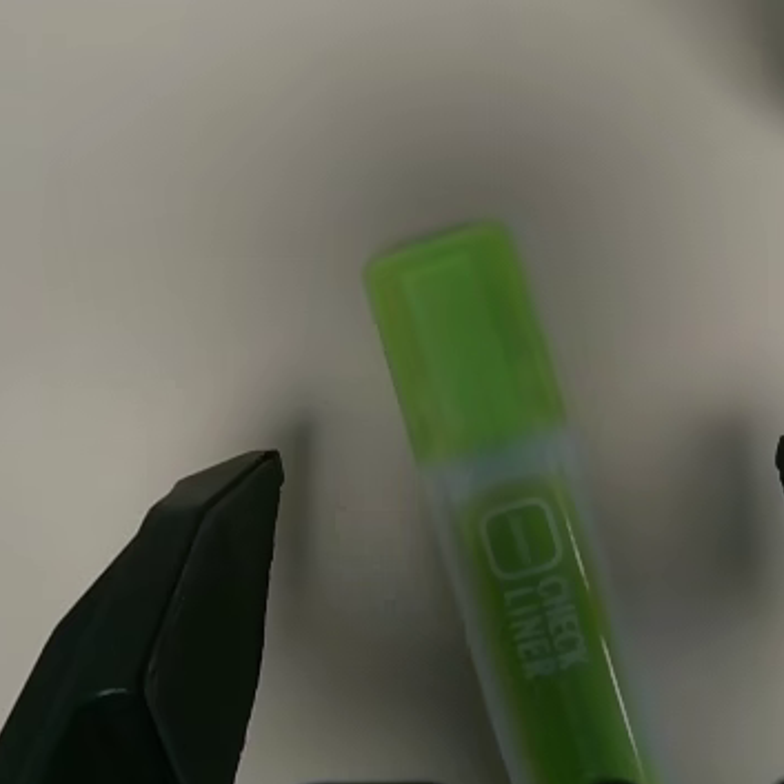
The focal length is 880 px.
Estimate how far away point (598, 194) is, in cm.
14.4
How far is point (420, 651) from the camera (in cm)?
14.4
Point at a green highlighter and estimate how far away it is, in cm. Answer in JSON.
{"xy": [465, 349], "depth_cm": 13.4}
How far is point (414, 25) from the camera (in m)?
0.15
